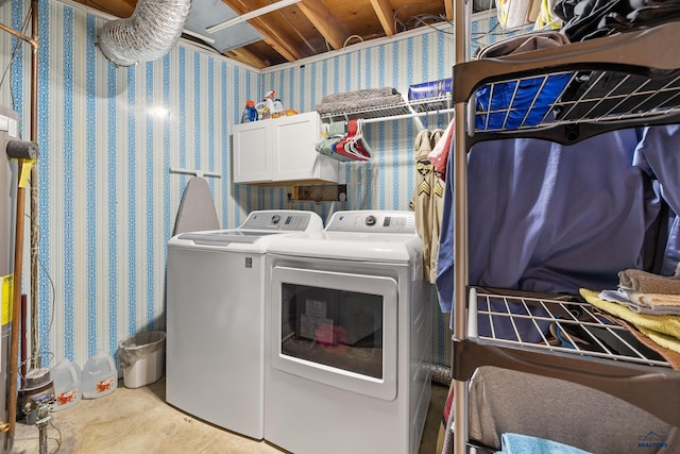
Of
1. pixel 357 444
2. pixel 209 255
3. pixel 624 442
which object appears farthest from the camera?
pixel 209 255

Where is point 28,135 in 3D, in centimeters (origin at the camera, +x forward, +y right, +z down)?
(166, -172, -50)

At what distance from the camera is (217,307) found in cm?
163

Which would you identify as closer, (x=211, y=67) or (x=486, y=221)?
(x=486, y=221)

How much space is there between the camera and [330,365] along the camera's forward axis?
1.40 meters

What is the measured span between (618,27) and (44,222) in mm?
2529

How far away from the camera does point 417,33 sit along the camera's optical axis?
2180mm

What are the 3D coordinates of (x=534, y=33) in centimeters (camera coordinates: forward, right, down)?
(57, 37, -36)

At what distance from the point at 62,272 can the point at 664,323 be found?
258cm

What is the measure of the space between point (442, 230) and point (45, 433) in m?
1.98

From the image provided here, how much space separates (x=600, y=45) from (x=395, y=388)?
1244 millimetres

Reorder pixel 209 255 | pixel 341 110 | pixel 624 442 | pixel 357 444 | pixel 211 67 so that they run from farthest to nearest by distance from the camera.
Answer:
pixel 211 67 > pixel 341 110 > pixel 209 255 > pixel 357 444 > pixel 624 442

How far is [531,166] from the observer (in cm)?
78

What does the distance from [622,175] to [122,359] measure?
8.79 feet

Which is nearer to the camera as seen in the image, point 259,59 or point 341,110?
point 341,110

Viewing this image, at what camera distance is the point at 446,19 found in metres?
2.06

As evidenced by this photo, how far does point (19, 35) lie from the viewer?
4.88 feet

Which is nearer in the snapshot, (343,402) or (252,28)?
(343,402)

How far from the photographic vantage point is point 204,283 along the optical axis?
5.49ft

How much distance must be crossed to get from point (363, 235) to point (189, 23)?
1969 millimetres

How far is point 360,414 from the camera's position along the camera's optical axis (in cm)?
133

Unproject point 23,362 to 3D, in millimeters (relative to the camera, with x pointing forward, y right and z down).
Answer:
(1604, -1682, 718)

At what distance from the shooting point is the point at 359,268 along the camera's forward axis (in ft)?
4.33
